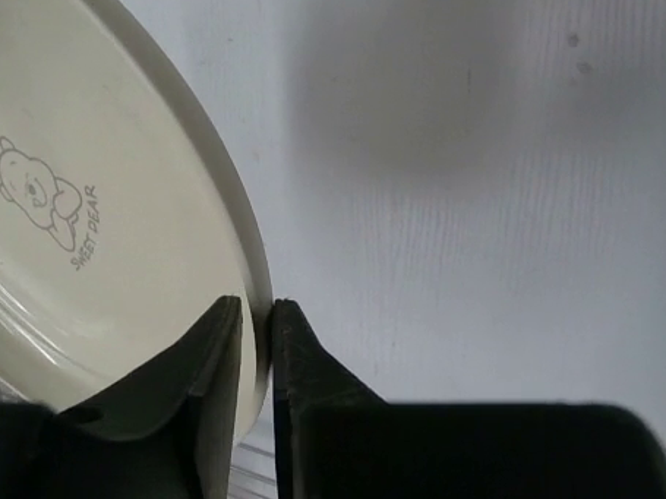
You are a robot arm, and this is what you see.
Q: Work out how far the cream plate at (9, 154) is from the camera's viewpoint. (Unit: centimetres) Number only.
A: 18.1
Q: Tell me how far into the scene the spot at pixel (21, 65) sits, measured from the camera. (Unit: centimetres) Number only.
A: 15.6
Q: Where along the depth axis is the spot at pixel (357, 132), counting from the camera in centimetres? Number only.
A: 35.4
Q: Please compute the straight-line distance between the spot at pixel (357, 132) and the cream plate at (9, 154). (Unit: centimetres) Number only.
A: 21.5
